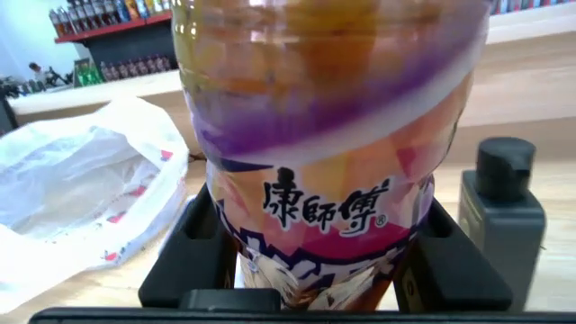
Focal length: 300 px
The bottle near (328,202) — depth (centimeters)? 6.3 centimeters.
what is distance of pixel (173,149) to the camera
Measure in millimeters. 435 millimeters.
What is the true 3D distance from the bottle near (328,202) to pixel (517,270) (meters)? 0.227 meters.
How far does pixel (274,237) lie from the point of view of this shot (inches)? 2.7 inches.
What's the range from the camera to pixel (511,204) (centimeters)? 19.9 centimeters.
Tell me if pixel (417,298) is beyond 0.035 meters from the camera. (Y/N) Y.
